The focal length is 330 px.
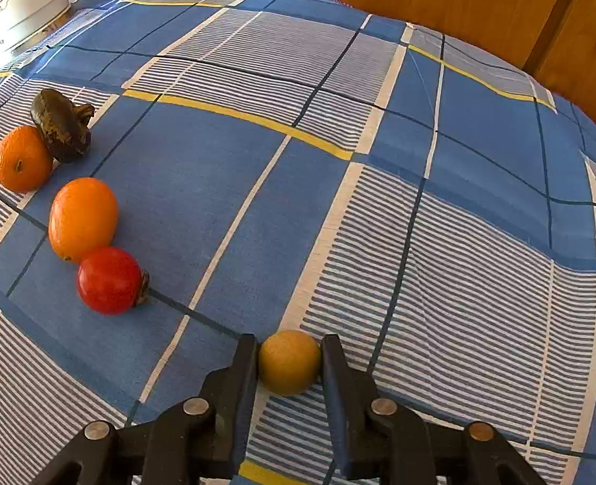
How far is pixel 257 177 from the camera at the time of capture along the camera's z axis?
6.23 inches

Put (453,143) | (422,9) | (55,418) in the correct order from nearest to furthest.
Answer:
(55,418) → (453,143) → (422,9)

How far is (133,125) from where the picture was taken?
0.17 m

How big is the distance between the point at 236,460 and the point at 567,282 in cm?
19.4

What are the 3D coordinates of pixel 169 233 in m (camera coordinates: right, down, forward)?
(-0.059, -0.004, 0.141)

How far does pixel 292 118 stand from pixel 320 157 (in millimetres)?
34

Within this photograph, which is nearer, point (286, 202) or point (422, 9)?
point (286, 202)

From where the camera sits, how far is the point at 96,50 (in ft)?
0.72

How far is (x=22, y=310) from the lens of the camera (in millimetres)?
115

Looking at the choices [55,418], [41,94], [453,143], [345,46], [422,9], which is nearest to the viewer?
[55,418]

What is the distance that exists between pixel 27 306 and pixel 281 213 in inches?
5.30

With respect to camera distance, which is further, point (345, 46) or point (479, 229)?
point (345, 46)

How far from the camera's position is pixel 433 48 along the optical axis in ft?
0.79

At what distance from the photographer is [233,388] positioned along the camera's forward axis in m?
0.08

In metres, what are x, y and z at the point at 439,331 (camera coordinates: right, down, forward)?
(0.061, 0.038, 0.128)

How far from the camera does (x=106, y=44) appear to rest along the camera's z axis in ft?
0.73

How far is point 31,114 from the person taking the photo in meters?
0.13

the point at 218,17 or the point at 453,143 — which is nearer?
the point at 453,143

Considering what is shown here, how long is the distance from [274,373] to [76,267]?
0.344 feet

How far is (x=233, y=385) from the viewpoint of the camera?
0.282ft

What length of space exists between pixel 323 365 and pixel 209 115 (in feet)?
0.49

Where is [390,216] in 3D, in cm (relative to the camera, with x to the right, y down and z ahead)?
(4.5, -1.3, 15.3)

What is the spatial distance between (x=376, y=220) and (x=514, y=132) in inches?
6.07
